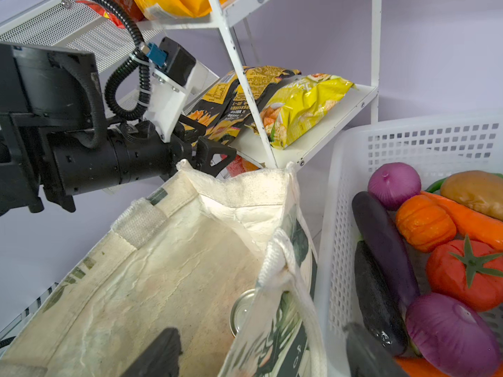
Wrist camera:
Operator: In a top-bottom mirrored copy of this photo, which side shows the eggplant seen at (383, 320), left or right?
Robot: right
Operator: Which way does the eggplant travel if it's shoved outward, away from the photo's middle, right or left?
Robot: right
